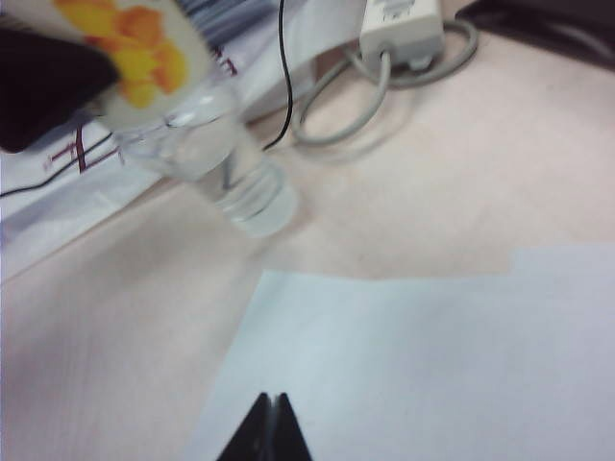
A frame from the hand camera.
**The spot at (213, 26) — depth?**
around 41.1 cm

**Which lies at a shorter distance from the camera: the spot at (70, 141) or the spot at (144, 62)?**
the spot at (144, 62)

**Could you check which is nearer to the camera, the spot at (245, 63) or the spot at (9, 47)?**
the spot at (9, 47)

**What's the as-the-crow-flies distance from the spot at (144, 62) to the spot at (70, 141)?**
around 30.9 cm

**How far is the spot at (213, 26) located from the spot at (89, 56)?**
around 28.7 cm

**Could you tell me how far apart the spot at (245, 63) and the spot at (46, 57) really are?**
around 24.2 cm

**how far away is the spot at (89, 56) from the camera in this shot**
around 15.5 cm

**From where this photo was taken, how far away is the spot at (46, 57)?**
around 15.8 cm

